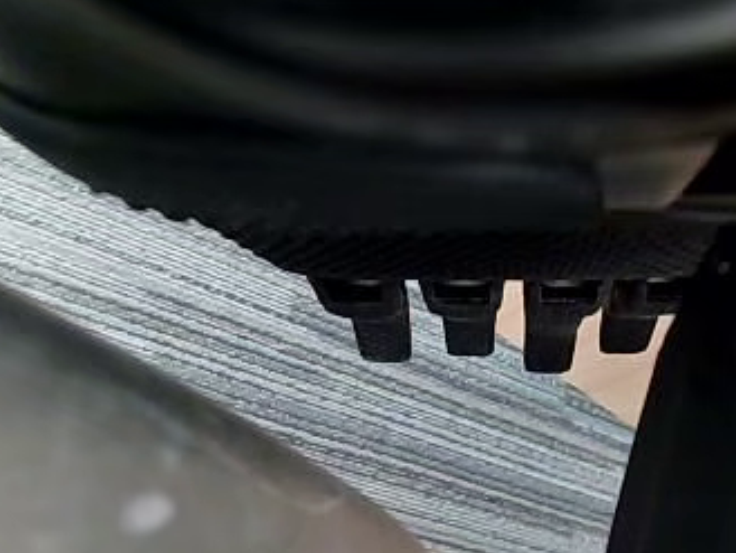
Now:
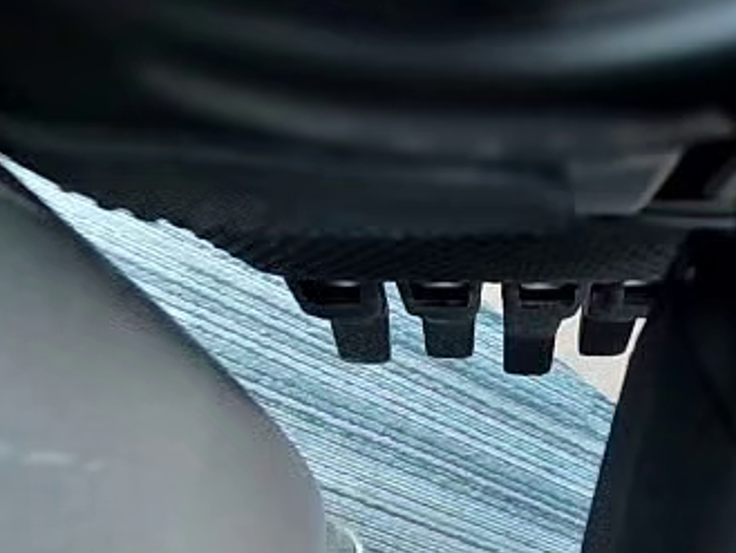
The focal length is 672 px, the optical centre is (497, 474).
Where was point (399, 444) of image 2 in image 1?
[380, 455]
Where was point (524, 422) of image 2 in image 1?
[501, 420]
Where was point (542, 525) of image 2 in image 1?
[526, 521]
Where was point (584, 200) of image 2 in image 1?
on the gripper
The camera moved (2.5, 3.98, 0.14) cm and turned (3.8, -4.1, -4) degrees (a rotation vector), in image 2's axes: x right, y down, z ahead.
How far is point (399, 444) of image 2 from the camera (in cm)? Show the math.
Match in image 1: (380, 455)
Lens distortion: small
With the camera's turn undone = (380, 455) rotated by (-3.8, 4.1, 4) degrees = (429, 493)
Parallax in y = 493 - 444 = 49 px
Pixels from centre = 493 - 474 = 19 px
Depth = (focal length * move down - pixels from centre * move ahead) / parallax = (672 * 3.98 - 19 * 0.14) / 49 = (2674.56 - 2.66) / 49 = 2671.9 / 49 = 54.5 cm
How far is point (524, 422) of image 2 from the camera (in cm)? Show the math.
Match in image 1: (501, 420)
Lens distortion: small
With the camera's turn undone = (501, 420) rotated by (-3.8, 4.1, 4) degrees = (551, 467)
Parallax in y = 467 - 422 = 45 px
Pixels from centre = 467 - 474 = -7 px
Depth = (focal length * move down - pixels from centre * move ahead) / parallax = (672 * 3.98 - (-7) * 0.14) / 45 = (2674.56 - (-0.98)) / 45 = 2675.54 / 45 = 59.5 cm
